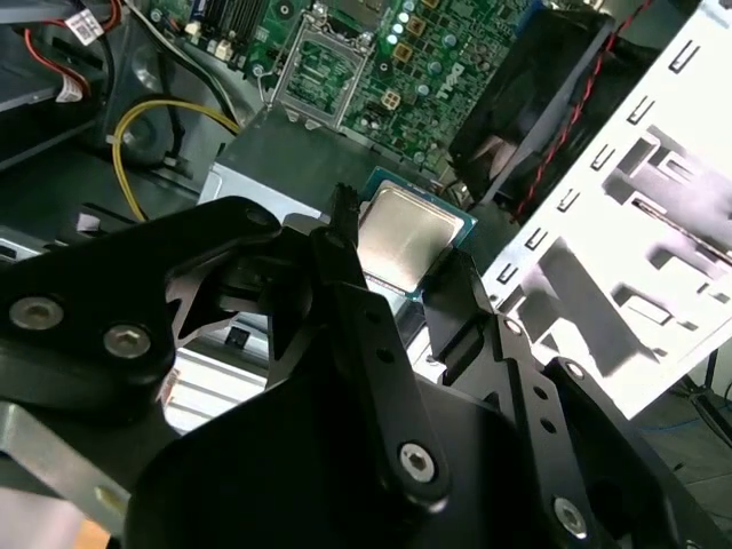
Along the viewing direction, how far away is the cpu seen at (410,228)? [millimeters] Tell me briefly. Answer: 149 mm from the camera.
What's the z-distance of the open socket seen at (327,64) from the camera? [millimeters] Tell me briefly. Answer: Approximately 314 mm.
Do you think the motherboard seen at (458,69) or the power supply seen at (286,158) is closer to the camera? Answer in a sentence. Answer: Pretty sure it's the power supply.
